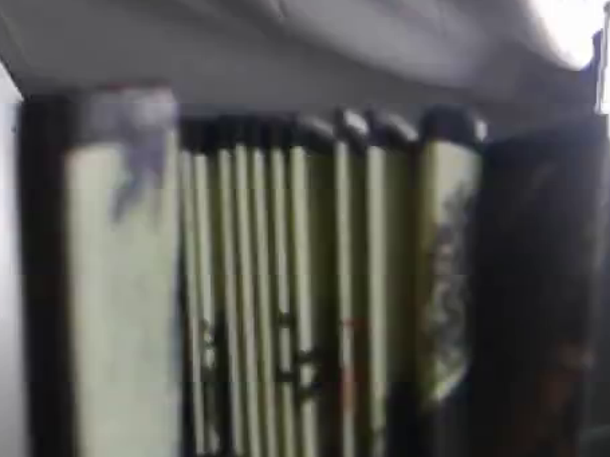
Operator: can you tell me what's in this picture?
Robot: it's a blurry close-up of what looks like a folding fan, with cream pleats, dark markings and dark edges, in front of a grey background with a bright spot at the top right.
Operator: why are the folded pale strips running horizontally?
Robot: they aren't, they run up and down
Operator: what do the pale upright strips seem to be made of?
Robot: paper or thin cloth
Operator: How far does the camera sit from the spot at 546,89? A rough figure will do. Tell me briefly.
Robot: 10 feet from the camera.
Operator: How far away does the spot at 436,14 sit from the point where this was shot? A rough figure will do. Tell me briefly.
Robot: Around 8 feet.
